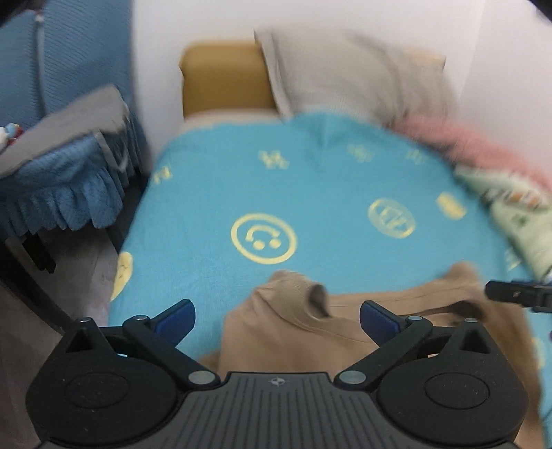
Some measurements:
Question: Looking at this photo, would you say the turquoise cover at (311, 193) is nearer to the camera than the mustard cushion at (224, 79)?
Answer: yes

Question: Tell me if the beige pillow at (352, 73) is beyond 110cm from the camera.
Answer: no

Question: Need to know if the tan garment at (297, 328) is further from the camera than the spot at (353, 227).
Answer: no

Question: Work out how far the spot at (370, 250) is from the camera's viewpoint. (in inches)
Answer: about 11.3in

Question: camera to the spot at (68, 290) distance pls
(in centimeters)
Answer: about 58.2cm

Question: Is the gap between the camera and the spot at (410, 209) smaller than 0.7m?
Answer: yes

